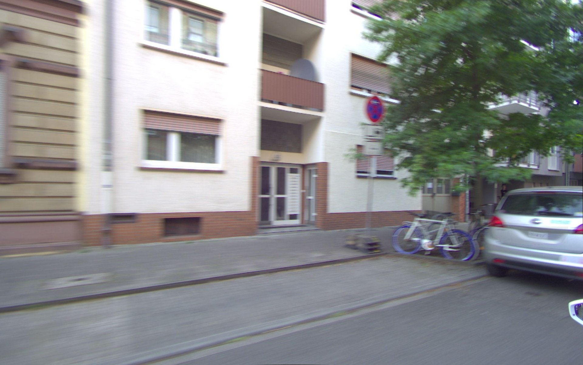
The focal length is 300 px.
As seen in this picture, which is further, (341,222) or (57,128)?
(341,222)

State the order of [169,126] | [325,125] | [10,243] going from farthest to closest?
[325,125] > [169,126] > [10,243]

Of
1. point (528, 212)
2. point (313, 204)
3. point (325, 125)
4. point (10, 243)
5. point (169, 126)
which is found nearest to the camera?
point (528, 212)

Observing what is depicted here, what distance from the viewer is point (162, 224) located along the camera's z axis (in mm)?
7379

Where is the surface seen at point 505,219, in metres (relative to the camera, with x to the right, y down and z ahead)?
(3.55, 0.56, 5.01)

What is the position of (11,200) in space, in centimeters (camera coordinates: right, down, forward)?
(-550, 30, 583)

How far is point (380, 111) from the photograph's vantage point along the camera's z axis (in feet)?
22.3

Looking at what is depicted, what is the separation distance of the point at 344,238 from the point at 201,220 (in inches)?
144

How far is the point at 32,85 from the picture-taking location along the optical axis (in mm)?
5979

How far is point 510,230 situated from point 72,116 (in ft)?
28.3

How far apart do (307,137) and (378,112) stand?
3.84 metres

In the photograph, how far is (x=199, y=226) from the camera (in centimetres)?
780

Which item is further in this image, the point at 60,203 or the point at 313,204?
the point at 313,204

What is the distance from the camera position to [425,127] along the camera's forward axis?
23.0 feet

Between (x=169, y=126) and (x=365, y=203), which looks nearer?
(x=169, y=126)

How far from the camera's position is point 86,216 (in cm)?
647

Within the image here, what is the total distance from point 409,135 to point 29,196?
7.97 metres

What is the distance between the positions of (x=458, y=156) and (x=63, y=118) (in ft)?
26.3

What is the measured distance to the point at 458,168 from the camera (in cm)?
556

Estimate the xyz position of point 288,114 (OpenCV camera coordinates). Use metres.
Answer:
(-0.17, -2.21, 9.87)

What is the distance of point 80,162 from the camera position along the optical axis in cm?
644

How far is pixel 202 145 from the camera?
819cm

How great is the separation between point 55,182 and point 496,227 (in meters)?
8.46
